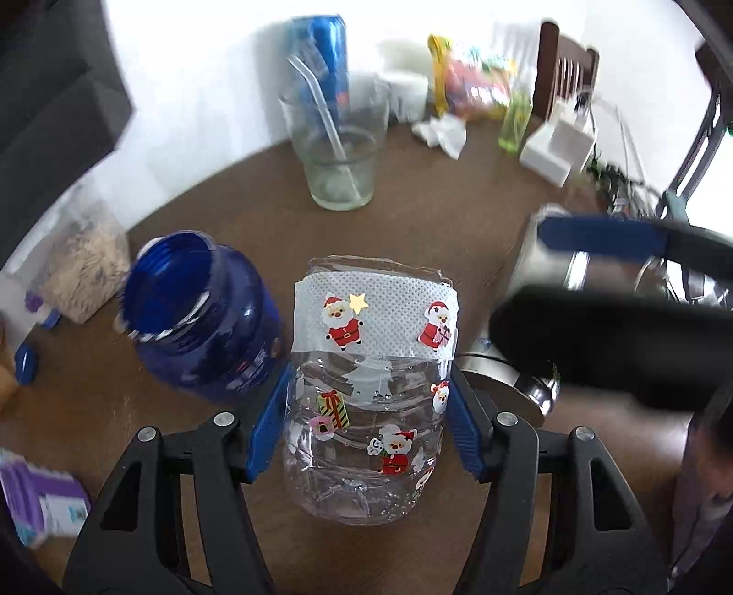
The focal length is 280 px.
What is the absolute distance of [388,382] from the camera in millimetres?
82

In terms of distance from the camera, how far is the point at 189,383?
0.373ft

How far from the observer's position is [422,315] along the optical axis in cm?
8.6

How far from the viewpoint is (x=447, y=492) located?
133mm

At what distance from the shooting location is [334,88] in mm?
231

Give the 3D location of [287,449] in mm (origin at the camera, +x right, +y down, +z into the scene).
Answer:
(-27, 55, 86)

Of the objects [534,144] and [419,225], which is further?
[534,144]

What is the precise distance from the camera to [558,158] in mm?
267

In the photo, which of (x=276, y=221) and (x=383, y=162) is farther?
(x=383, y=162)

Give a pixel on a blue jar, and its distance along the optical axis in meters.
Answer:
(201, 315), 0.105 meters

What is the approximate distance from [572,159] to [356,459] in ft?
1.266

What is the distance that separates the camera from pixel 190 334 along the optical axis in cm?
10.4

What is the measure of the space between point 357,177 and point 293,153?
0.137 meters

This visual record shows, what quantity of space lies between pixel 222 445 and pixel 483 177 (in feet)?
1.073

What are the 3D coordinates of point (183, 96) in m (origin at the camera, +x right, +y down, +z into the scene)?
(-0.186, -0.202, 0.194)

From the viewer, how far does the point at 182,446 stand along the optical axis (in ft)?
0.204

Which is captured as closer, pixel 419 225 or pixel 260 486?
pixel 260 486

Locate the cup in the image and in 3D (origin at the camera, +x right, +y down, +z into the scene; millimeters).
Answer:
[371, 402], at (2, 33, 81)

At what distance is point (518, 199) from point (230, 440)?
32.0 cm

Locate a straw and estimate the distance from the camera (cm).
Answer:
[339, 151], 18.2 cm
